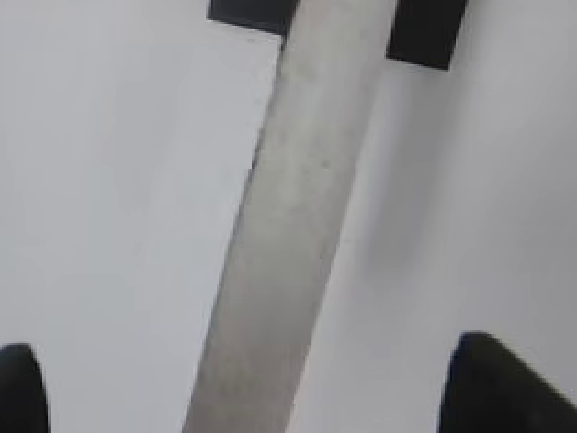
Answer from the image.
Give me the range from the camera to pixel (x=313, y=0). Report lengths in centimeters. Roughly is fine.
I'd say 15 cm.
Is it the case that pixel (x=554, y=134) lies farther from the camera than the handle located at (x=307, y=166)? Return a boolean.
true
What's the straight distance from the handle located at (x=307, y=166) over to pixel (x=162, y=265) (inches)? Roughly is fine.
It comes to 7 in.
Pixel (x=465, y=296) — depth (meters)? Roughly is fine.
About 0.31 m from the camera.
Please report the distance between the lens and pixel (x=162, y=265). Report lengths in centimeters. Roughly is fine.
About 32 cm.
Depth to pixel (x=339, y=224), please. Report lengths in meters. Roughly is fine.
It's about 0.16 m away.
